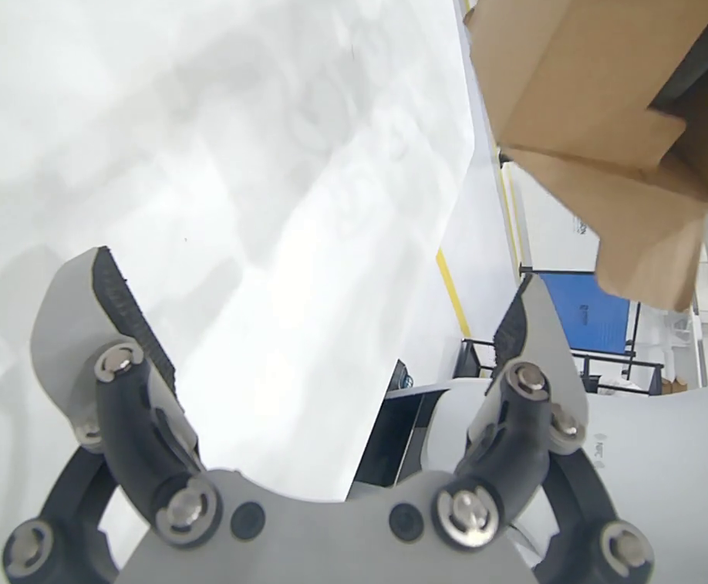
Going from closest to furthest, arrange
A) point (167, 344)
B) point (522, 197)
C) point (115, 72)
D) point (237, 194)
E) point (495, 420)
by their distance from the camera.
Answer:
point (495, 420)
point (115, 72)
point (167, 344)
point (237, 194)
point (522, 197)

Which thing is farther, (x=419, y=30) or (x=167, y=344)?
(x=419, y=30)

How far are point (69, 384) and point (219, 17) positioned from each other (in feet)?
0.700

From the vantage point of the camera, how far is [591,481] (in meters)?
0.079

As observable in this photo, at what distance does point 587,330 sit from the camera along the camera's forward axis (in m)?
3.755

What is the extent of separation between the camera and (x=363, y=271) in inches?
14.32

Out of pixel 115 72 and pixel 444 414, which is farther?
pixel 444 414

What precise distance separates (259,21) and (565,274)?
13.053ft

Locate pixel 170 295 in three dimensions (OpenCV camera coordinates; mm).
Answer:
(-95, 2, 186)

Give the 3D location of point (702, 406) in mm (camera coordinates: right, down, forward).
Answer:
(368, 122, 396)

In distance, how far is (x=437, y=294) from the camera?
221.3 centimetres

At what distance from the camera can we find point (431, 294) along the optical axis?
84.18 inches

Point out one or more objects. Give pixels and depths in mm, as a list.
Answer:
- carton [630,41]: 88 mm

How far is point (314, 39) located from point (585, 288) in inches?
157.27

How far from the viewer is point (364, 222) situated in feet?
1.170

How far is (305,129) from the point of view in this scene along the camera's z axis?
266 millimetres

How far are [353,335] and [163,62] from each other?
26.1 cm

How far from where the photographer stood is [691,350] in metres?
4.368
